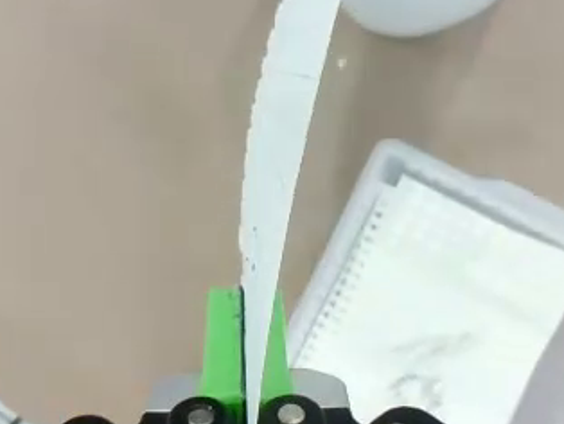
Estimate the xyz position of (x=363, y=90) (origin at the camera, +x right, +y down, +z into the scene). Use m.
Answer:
(0.053, -0.079, 0.418)

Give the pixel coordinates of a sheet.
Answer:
[282, 60]

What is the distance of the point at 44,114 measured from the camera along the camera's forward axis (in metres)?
0.460

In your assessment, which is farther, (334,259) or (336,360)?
(336,360)

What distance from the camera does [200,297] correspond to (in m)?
0.449

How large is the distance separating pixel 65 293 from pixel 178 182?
0.124 m

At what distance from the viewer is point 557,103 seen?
396 millimetres

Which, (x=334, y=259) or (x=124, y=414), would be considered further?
(x=124, y=414)

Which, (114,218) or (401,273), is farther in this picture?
(114,218)

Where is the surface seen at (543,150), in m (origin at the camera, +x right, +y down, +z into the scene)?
(0.170, -0.039, 0.400)

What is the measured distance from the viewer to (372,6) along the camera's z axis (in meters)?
0.340

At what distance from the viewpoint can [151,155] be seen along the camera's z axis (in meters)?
0.447

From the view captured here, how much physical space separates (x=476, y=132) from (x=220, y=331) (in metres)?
0.316

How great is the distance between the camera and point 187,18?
0.435 meters

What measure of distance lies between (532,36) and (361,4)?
0.129m

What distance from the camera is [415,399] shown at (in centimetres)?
42.4

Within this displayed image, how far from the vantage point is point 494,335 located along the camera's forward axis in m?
0.412

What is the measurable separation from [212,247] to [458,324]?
173mm
